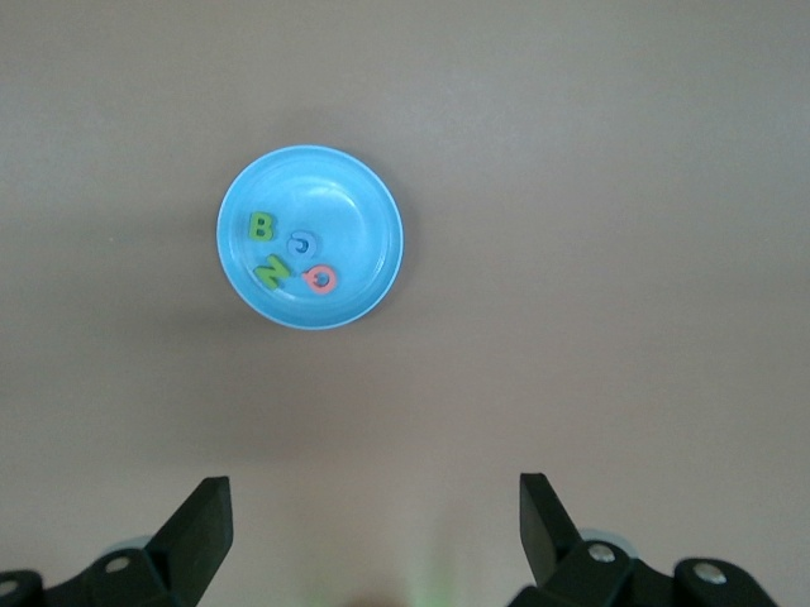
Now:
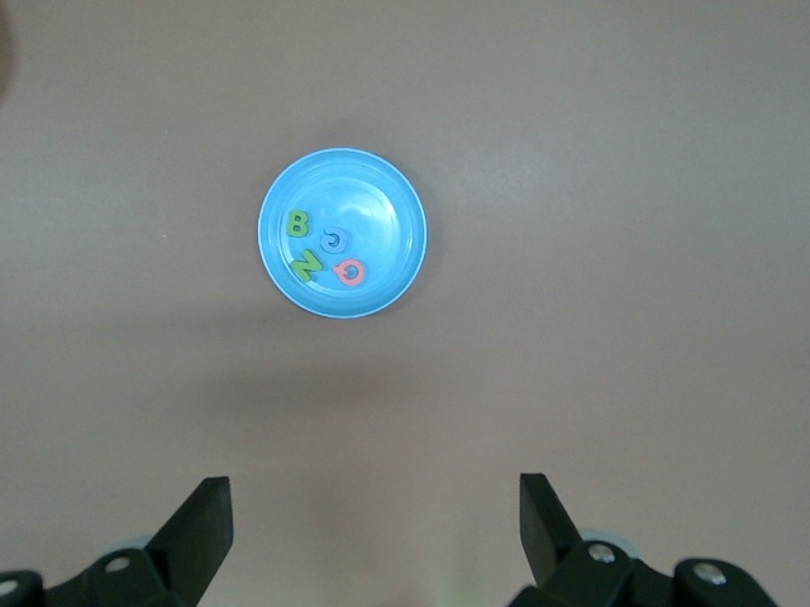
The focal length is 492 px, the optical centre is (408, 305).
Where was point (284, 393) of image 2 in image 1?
[254, 403]
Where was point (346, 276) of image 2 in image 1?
[316, 283]
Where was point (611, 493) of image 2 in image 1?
[586, 490]
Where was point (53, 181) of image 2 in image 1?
out of view
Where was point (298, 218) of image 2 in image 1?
[261, 221]
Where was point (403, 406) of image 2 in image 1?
[379, 413]
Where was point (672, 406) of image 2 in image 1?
[650, 407]
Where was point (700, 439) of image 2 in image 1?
[674, 437]
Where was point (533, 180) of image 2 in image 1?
[518, 179]
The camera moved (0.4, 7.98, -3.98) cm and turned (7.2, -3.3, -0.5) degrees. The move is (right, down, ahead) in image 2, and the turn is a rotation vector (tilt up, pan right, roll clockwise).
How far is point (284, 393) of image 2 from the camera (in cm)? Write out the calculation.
Match in image 1: (254, 403)
Lens distortion: small
With the camera's turn undone = (254, 403) rotated by (-7.2, 3.3, 0.5) degrees = (279, 466)
Disparity in y = 466 − 393 = 73 px
Pixels from centre = 466 − 305 = 161 px
Depth = (focal length × move down − pixels from centre × move ahead) ÷ disparity = (492 × 7.98 − 161 × (-3.98)) ÷ 73 = (3926.16 − (-640.78)) ÷ 73 = 4566.94 ÷ 73 = 62.6 cm
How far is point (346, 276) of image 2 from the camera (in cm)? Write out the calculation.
Match in image 1: (316, 283)
Lens distortion: small
With the camera's turn undone = (316, 283) rotated by (-7.2, 3.3, 0.5) degrees = (345, 344)
Disparity in y = 344 − 276 = 68 px
Pixels from centre = 344 − 305 = 39 px
Depth = (focal length × move down − pixels from centre × move ahead) ÷ disparity = (492 × 7.98 − 39 × (-3.98)) ÷ 68 = (3926.16 − (-155.22)) ÷ 68 = 4081.38 ÷ 68 = 60.0 cm
